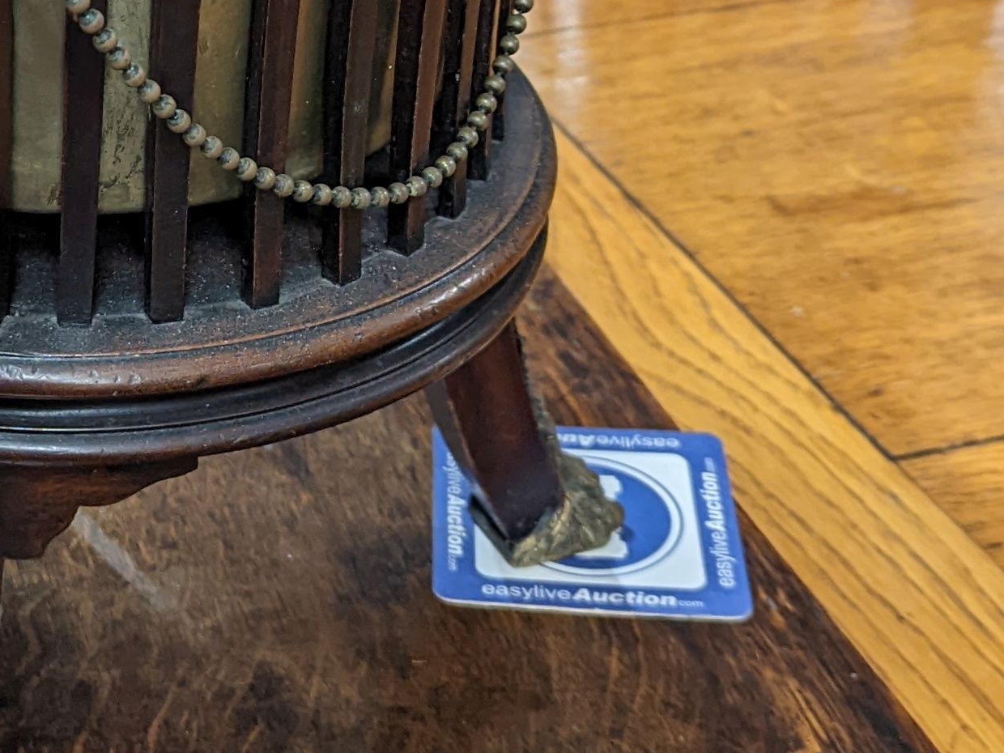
In terms of distance from the camera, by what margin does the blue auction tag at x=625, y=568 exceed the surface at x=196, y=392?

0.213 m

Is the surface at x=969, y=698 less than 2 m away from where the picture was taken?

yes

The surface at x=697, y=744 — depth?

0.885 m

What's the distance from my viewpoint to the surface at x=481, y=399?

0.915 m

